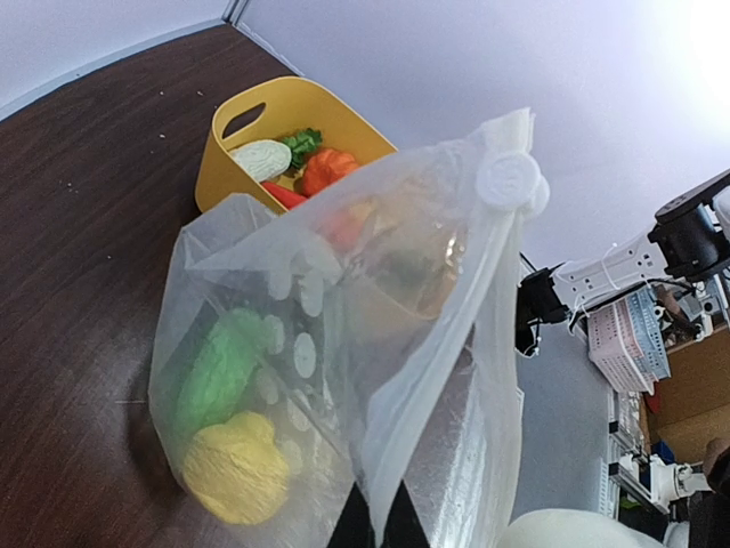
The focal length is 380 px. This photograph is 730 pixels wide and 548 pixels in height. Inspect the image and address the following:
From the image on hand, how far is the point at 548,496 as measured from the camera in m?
0.54

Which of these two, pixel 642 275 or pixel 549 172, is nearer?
pixel 642 275

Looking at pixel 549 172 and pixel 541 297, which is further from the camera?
pixel 549 172

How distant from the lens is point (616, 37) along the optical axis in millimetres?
457

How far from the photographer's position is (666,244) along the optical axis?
36.0 cm

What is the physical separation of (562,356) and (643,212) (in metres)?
0.35

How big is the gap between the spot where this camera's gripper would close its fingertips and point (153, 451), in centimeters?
27.3

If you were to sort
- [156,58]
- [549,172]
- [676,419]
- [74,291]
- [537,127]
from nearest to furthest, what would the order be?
[74,291] < [156,58] < [537,127] < [549,172] < [676,419]

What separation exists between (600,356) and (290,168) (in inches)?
31.30

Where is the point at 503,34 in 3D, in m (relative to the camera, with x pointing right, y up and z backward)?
(0.217, 0.421, -0.528)

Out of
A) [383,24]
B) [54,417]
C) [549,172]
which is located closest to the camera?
[54,417]

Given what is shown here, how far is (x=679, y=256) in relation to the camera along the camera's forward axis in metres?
0.35

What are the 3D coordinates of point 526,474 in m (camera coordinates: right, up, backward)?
(0.242, -0.300, -0.530)

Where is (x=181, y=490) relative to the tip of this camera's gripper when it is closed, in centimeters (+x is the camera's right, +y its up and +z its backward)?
(-16.6, -12.1, -17.6)

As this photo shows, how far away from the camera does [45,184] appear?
0.29 meters

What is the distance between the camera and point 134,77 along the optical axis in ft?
1.33

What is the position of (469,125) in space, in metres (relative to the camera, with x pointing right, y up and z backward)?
(0.177, 0.299, -0.660)

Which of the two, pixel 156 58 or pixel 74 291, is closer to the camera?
pixel 74 291

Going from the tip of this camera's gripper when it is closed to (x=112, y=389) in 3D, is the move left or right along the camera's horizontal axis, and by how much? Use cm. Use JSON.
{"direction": "left", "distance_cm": 22.6}

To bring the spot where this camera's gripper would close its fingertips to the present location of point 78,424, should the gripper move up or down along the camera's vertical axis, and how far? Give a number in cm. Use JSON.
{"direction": "down", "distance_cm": 6.1}

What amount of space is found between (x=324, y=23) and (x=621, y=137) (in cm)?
58.6

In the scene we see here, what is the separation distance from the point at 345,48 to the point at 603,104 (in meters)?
0.48

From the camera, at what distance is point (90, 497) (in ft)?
0.71

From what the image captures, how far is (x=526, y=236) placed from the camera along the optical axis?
782 millimetres

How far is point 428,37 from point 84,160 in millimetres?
561

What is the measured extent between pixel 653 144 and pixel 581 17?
26.7 centimetres

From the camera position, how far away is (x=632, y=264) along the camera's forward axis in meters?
0.42
